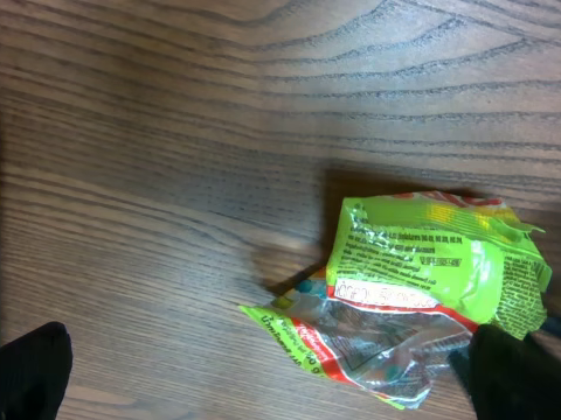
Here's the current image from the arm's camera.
Distance from the fingertips to the green packet at 438,270: 0.101 meters.
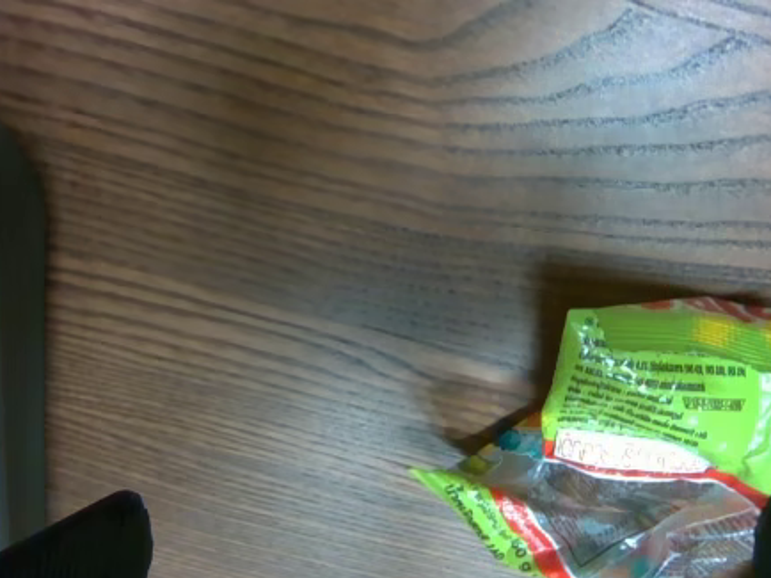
Distance from the fingertips to the green packet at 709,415: 0.100 meters.
